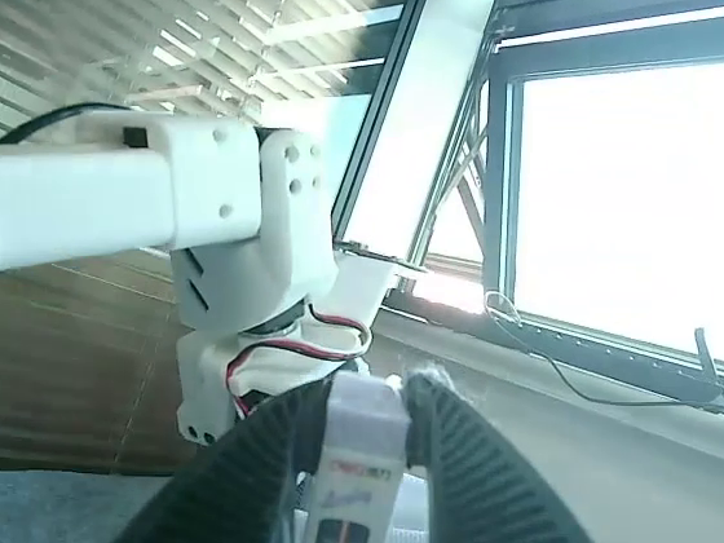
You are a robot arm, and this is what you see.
Along the camera's viewing axis, the surface at (706, 246) is 0.76 meters out.
Along the camera's viewing axis, the surface at (292, 380) is 0.21 meters out.
The range from the camera to the surface at (57, 309) is 0.63 meters.
The surface at (684, 392) has a depth from the camera of 0.44 meters.
